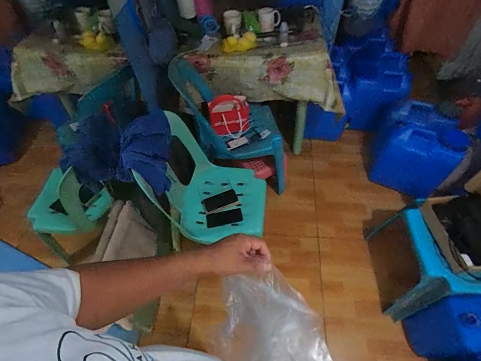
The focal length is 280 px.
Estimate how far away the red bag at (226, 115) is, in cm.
131.6
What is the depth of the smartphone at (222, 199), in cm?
121.4
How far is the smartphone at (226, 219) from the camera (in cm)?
118.2
